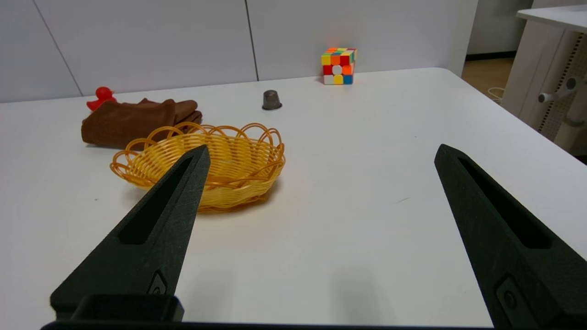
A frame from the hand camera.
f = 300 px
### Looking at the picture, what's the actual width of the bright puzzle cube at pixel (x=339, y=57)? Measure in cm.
Approx. 6.0 cm.

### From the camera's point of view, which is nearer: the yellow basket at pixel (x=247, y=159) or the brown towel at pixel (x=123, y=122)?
The yellow basket.

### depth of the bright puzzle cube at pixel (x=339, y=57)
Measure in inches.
Approx. 21.9 in.

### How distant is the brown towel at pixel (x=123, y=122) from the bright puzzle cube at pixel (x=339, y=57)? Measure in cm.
Approx. 38.3 cm.

